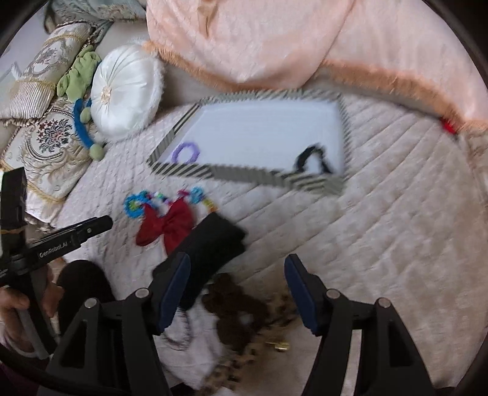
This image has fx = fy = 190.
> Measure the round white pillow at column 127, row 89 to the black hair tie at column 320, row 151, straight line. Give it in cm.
About 55.5cm.
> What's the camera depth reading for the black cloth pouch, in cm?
That's 19.2cm.
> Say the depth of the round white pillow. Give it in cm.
Its depth is about 40.9cm.
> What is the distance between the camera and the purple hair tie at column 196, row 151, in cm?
About 33.3cm.
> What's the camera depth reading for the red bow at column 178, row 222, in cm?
Estimated at 23.2cm.
